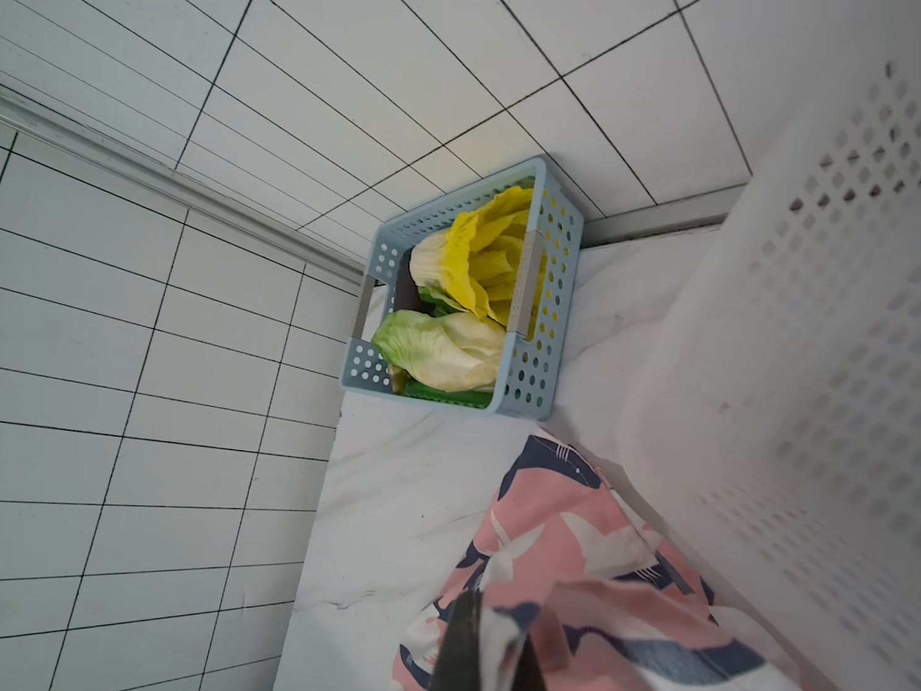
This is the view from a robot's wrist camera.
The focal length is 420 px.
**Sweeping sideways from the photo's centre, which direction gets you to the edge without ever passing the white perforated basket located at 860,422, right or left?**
left

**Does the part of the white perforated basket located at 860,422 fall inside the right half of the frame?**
yes

